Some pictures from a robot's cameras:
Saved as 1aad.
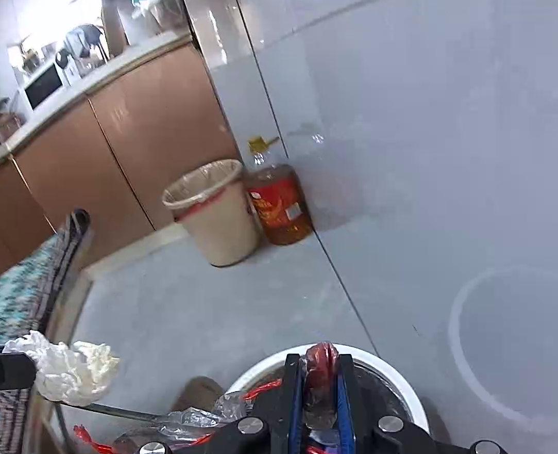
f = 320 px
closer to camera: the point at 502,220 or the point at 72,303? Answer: The point at 502,220
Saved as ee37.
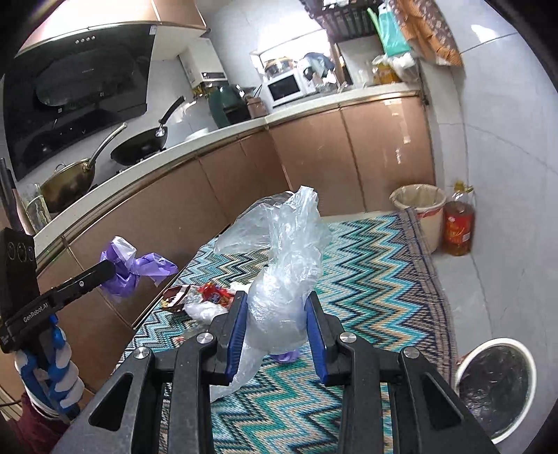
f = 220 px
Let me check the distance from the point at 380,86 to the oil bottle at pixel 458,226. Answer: Approx. 75.7 cm
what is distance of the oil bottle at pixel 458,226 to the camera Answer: Approx. 69.3 cm
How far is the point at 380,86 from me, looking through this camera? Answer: Approx. 74.4 cm
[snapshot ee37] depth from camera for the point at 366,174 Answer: Approx. 108.1 cm
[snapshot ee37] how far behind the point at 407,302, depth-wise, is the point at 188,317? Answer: Approx. 14.6 cm
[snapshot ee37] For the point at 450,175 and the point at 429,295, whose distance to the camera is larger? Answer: The point at 450,175
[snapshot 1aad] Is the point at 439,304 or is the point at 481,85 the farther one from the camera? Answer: The point at 439,304
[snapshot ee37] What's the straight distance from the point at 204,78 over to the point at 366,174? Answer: Approx. 136.6 cm
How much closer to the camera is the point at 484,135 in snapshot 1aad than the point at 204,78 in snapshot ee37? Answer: 110.6 cm
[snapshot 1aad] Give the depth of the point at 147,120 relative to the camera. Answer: Approx. 106.1 cm
